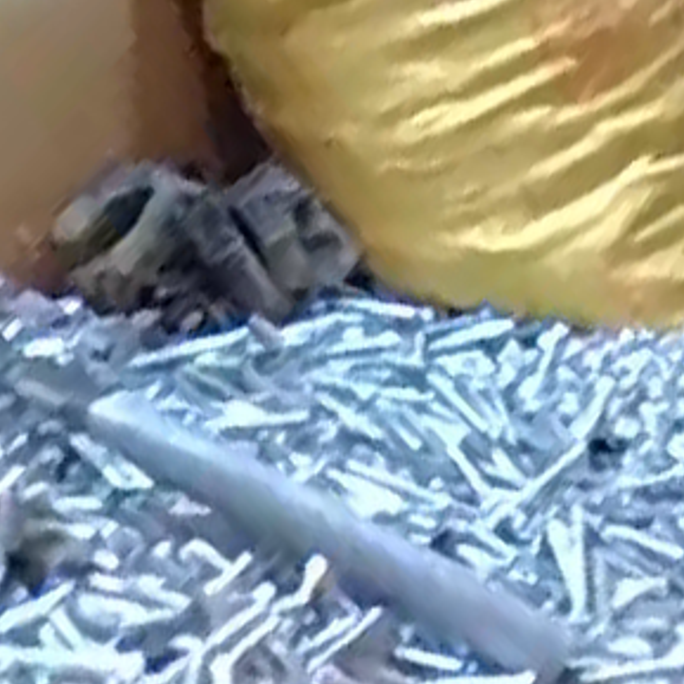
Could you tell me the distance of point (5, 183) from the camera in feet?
2.666

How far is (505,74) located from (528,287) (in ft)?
0.366

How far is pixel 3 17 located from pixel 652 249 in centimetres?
34.7

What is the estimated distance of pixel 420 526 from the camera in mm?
688

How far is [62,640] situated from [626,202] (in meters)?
0.436

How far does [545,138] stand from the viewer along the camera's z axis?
0.847 metres

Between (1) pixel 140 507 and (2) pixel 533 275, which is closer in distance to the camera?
(1) pixel 140 507

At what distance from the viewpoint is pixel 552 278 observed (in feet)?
2.832

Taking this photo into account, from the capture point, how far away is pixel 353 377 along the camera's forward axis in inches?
32.72

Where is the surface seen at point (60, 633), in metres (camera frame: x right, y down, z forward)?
(-0.084, 0.087, 0.524)

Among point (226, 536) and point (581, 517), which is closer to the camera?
point (226, 536)

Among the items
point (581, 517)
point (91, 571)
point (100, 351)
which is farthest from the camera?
point (100, 351)

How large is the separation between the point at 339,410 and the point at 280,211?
0.125m

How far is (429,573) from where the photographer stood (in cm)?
59.9

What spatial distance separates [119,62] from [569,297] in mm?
266

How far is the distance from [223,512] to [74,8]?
0.336m

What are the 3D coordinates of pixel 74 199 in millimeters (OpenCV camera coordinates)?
(-134, -71, 855)

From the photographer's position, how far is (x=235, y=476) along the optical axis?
610 millimetres

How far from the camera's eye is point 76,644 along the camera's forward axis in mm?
522

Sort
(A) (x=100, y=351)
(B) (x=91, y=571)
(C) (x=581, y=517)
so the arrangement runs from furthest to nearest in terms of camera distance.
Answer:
(A) (x=100, y=351) > (C) (x=581, y=517) > (B) (x=91, y=571)

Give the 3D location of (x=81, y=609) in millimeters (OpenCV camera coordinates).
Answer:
(-82, 84, 550)

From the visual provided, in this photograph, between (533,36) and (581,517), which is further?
(533,36)

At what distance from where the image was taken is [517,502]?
2.433 ft
